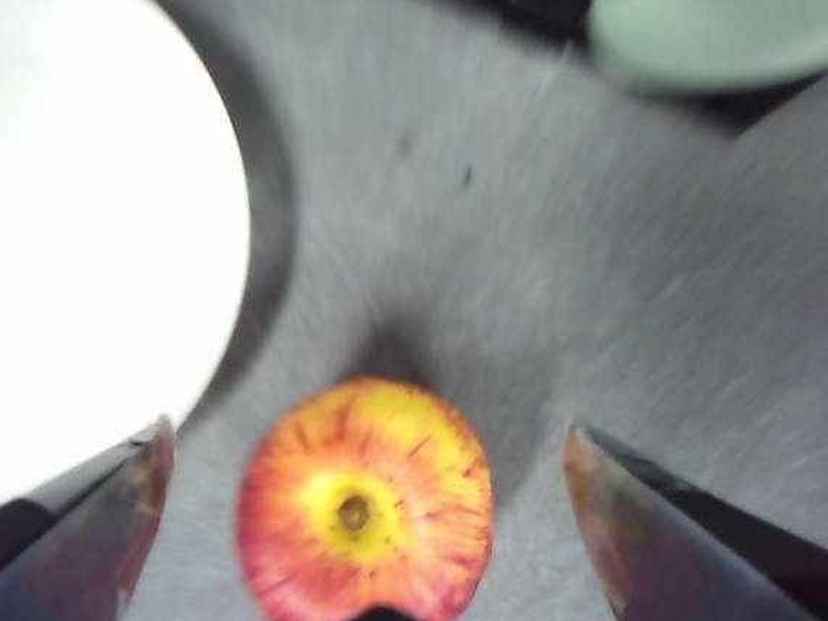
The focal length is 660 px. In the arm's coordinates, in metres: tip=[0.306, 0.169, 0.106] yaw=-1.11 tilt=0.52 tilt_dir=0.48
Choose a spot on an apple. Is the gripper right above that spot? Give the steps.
Apple: at (364, 510)
Spot straight below the gripper: (370, 434)
Error right in the image ≈ -0.001 m
Error up in the image ≈ -0.018 m
Image right, in the arm's axes = (cos(yaw), sin(yaw)) = (cos(-1.11), sin(-1.11)) = (0.445, -0.896)
Image up, in the arm's axes = (-sin(yaw), cos(yaw)) = (0.896, 0.445)
Move = error right × image right + error up × image up = -0.001 × (0.445, -0.896) + (-0.018) × (0.896, 0.445) = (-0.017, -0.007) m
New position = tip + move = (0.306, 0.169) + (-0.017, -0.007) = (0.289, 0.162) m
Distance to move = √((-0.017)² + (-0.007)²) = 0.018 m
Lined up (within 0.02 m)? 0.018 < 0.02, so yes
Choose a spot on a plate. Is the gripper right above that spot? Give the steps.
Plate: at (72, 209)
Spot straight below the gripper: (370, 434)
Error right in the image ≈ -0.103 m
Error up in the image ≈ 0.072 m
Image right, in the arm's axes = (cos(yaw), sin(yaw)) = (cos(-1.11), sin(-1.11)) = (0.445, -0.896)
Image up, in the arm's axes = (-sin(yaw), cos(yaw)) = (0.896, 0.445)
Move = error right × image right + error up × image up = -0.103 × (0.445, -0.896) + 0.072 × (0.896, 0.445) = (0.019, 0.124) m
New position = tip + move = (0.306, 0.169) + (0.019, 0.124) = (0.325, 0.293) m
Distance to move = √(0.019² + 0.124²) = 0.125 m
Lined up (within 0.02 m)? 0.125 ≥ 0.02, so no
